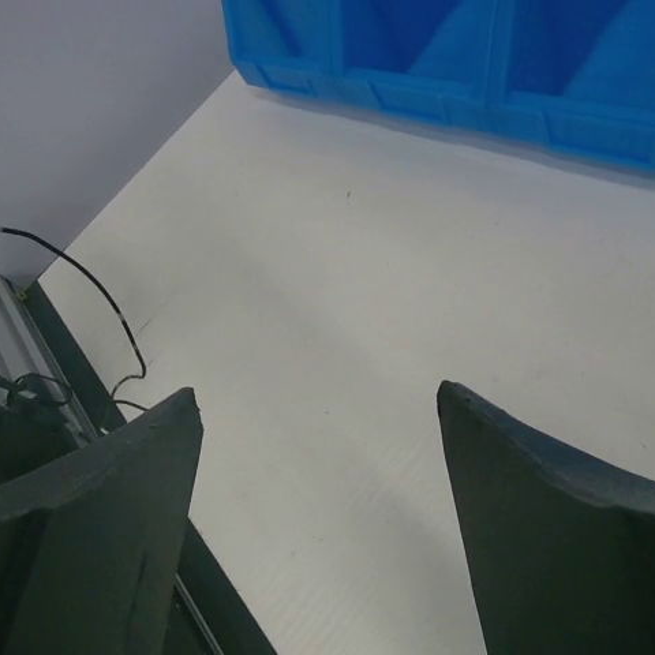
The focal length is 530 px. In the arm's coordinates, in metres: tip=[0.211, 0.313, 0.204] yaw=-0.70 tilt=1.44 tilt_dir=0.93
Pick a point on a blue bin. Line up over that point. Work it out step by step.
Blue bin: at (646, 85)
Going straight down, the gripper lands at: (470, 526)
Gap right in the picture ≈ 0.166 m
Gap up in the picture ≈ 0.285 m
Picture right, in the arm's axes = (cos(yaw), sin(yaw)) = (cos(-0.70), sin(-0.70)) = (0.765, -0.644)
Picture up, in the arm's axes = (-sin(yaw), cos(yaw)) = (0.644, 0.765)
Move = gap right × picture right + gap up × picture up = 0.166 × (0.765, -0.644) + 0.285 × (0.644, 0.765) = (0.311, 0.111) m
Goal = tip + move = (0.211, 0.313) + (0.311, 0.111) = (0.522, 0.424) m
Distance to move = √(0.311² + 0.111²) = 0.330 m
Lined up already (within 0.02 m)? 0.330 ≥ 0.02, so no
